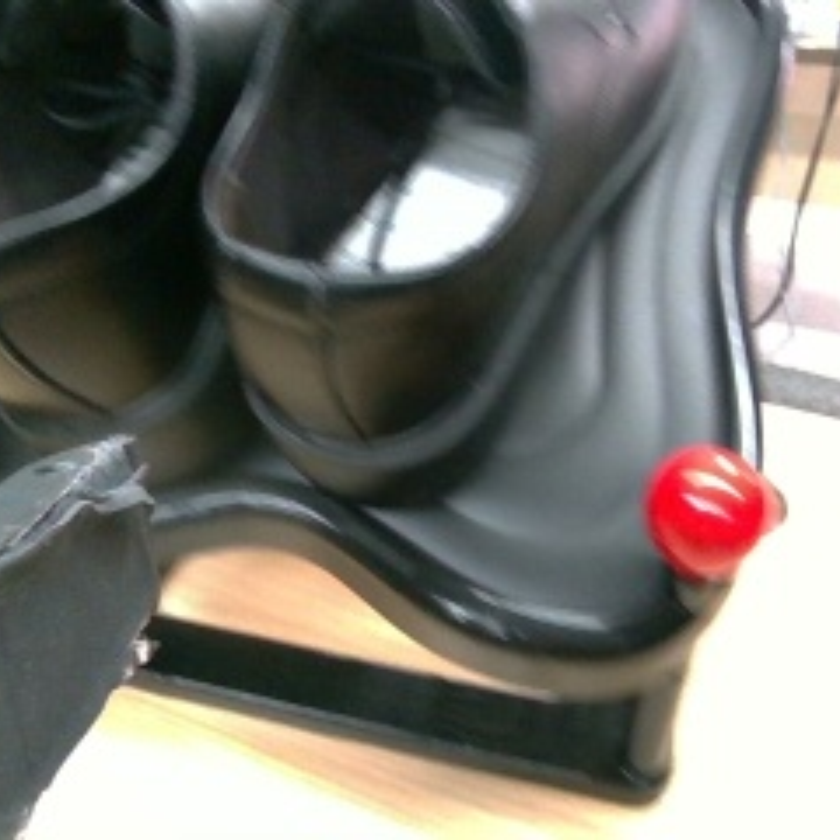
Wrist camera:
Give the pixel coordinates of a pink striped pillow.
Can't see any pink striped pillow
